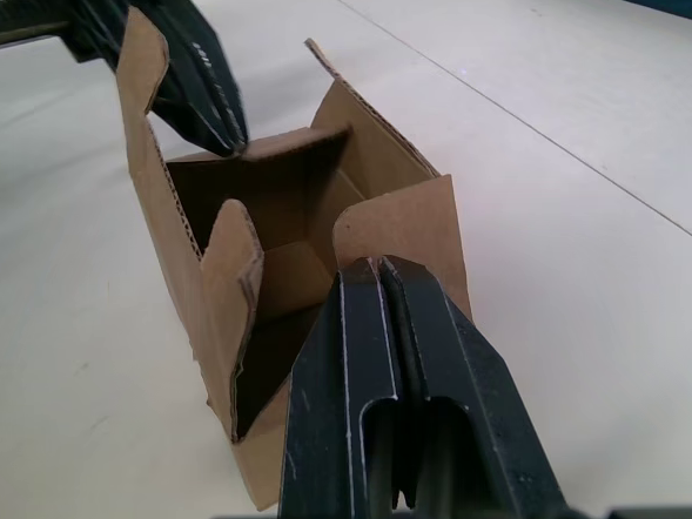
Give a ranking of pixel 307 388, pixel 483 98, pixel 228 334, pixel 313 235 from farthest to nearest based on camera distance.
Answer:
pixel 483 98 → pixel 313 235 → pixel 228 334 → pixel 307 388

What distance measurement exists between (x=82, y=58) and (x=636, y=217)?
258 mm

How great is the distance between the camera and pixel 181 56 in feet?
0.435

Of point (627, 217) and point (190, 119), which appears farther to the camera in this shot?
point (627, 217)

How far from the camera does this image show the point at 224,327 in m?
0.087

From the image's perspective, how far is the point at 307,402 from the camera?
0.060 m

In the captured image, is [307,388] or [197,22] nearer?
[307,388]

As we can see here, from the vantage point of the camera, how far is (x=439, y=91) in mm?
313

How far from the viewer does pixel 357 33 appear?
35.9 cm

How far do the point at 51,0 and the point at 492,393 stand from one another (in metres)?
0.173

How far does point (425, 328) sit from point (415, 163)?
73 millimetres

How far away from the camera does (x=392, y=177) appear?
14.0cm

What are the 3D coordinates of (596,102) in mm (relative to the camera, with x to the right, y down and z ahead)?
(163, -102, 301)

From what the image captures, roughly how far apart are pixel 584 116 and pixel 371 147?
0.691 ft

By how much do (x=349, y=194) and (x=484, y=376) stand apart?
0.348 ft

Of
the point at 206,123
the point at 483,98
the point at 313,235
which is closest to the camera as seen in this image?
the point at 206,123

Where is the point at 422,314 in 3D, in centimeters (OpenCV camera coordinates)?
(1.2, 0.8, 7.0)

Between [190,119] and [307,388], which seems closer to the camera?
[307,388]

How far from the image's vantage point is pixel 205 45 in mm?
135

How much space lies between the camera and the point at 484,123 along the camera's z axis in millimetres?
290

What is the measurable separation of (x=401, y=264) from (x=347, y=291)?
0.018m

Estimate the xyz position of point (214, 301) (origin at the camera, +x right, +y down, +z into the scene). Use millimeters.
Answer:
(-25, 8, 89)

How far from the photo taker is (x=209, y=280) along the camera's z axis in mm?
90
